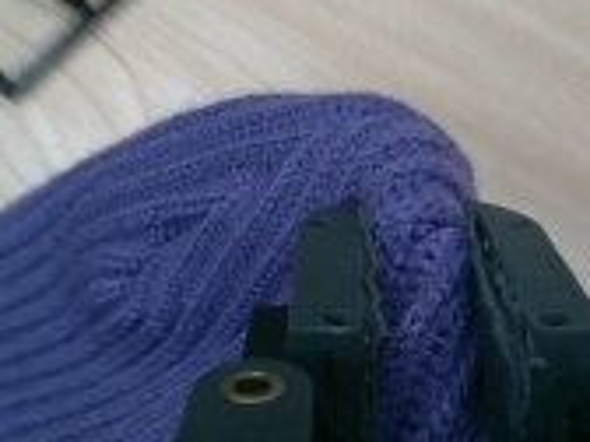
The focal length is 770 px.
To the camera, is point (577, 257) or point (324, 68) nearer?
point (577, 257)

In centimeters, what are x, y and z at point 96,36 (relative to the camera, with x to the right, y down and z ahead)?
(-5.9, -5.5, 23.2)

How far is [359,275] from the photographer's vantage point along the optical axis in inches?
3.46

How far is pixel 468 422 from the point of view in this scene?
90 millimetres

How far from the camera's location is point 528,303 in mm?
79

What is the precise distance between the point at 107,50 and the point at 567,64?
13.1 centimetres

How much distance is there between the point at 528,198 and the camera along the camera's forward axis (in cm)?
18.4

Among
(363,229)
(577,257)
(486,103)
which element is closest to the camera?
(363,229)

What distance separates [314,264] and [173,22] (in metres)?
0.157

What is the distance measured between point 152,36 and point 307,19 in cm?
4.6

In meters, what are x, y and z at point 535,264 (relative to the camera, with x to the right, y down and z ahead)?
(0.028, 0.005, 0.087)

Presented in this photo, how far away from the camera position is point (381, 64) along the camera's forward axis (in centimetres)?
20.9

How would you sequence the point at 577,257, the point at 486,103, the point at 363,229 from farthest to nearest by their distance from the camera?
1. the point at 486,103
2. the point at 577,257
3. the point at 363,229

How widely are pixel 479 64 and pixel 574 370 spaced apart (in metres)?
0.143

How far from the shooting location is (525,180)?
0.187m

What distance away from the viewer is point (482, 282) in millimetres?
94

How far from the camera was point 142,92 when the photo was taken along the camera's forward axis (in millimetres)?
219

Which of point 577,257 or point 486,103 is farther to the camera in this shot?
point 486,103

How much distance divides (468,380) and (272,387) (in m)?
0.031

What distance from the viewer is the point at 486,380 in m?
0.089

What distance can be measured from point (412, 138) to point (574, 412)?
0.232ft

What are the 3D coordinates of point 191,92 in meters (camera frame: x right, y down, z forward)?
(-0.028, -0.036, 0.216)
